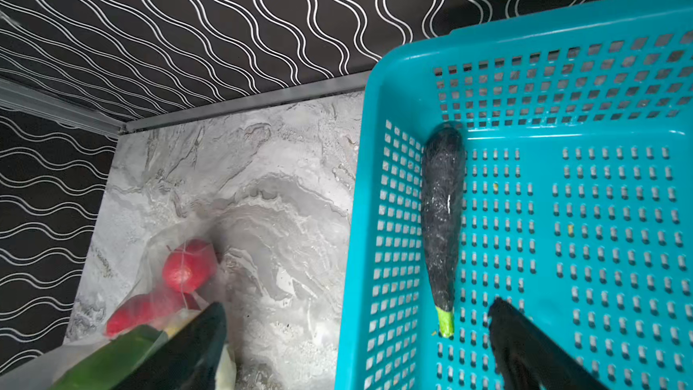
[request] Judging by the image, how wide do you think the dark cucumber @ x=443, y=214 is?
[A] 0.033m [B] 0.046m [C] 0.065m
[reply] [A] 0.033m
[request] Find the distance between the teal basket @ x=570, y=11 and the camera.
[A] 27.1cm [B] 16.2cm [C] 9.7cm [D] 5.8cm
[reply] [B] 16.2cm
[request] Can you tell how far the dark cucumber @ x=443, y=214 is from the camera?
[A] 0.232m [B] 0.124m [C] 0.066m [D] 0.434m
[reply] [A] 0.232m
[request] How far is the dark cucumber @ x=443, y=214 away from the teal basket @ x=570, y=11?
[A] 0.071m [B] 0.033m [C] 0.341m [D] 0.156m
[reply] [D] 0.156m
